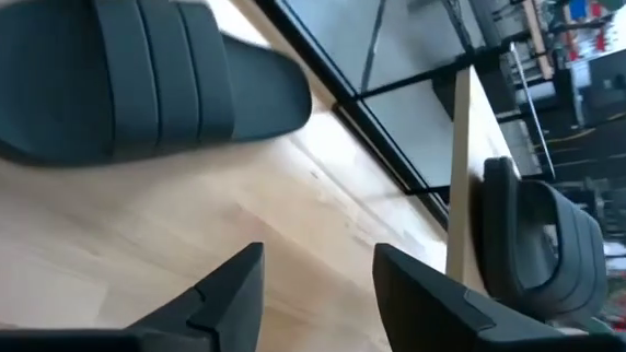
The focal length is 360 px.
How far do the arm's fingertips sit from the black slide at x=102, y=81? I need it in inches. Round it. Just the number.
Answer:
6
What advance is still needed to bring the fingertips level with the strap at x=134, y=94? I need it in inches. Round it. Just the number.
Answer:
3
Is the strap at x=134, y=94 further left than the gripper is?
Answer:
Yes
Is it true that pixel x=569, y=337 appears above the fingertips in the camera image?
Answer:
No
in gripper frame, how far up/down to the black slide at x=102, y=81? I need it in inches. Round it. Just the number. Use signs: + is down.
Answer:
-2
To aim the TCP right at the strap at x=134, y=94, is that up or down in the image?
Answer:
up
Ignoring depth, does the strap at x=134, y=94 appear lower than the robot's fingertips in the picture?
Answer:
No
